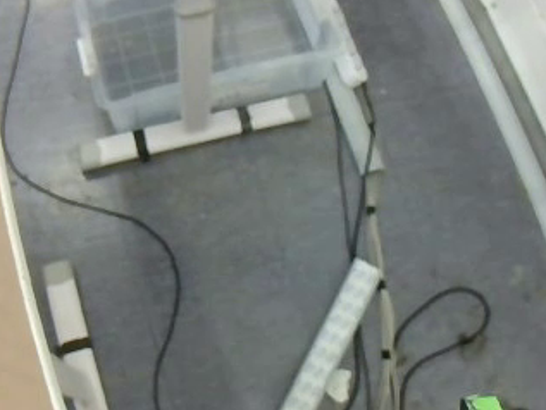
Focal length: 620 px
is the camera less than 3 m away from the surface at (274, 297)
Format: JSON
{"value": true}
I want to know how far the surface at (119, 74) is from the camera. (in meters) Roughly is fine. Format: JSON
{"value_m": 1.39}
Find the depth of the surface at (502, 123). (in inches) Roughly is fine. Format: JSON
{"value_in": 57}
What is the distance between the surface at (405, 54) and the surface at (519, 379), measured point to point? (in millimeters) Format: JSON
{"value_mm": 819}
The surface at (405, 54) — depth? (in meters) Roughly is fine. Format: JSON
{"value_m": 1.50}
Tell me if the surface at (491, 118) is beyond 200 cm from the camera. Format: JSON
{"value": false}
